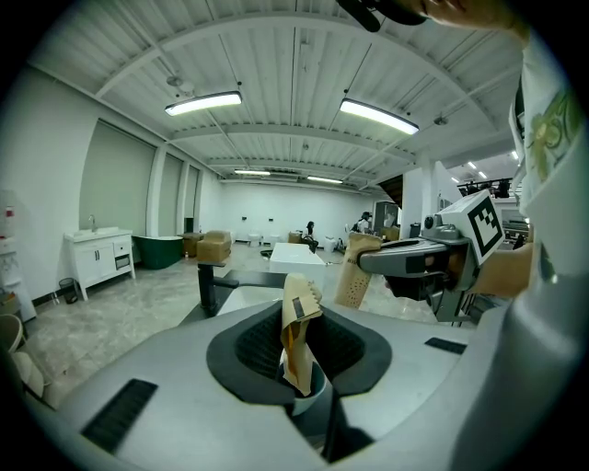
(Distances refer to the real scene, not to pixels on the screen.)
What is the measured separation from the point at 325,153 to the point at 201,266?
416.5cm

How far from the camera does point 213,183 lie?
4.99 meters

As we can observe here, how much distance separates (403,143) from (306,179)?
3.38m

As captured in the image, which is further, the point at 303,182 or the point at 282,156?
the point at 303,182

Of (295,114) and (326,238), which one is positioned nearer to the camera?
(295,114)

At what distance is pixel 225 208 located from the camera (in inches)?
202.44

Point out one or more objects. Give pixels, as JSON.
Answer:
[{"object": "wrapper", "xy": [298, 323]}]

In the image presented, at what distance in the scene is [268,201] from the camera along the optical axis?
5.15m

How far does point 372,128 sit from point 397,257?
3.31 m

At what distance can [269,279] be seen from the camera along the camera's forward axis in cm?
84.8

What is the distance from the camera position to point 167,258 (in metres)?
2.41

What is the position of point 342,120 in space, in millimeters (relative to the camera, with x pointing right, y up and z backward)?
(927, 2187, -2152)

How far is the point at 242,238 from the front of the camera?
17.290 ft

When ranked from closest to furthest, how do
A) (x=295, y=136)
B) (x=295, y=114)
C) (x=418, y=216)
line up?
(x=295, y=114), (x=295, y=136), (x=418, y=216)

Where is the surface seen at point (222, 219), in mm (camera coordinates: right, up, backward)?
(-2891, 603, -5175)

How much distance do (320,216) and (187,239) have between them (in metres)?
4.43

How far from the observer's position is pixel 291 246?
314.4 cm

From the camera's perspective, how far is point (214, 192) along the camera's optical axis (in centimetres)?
506.5
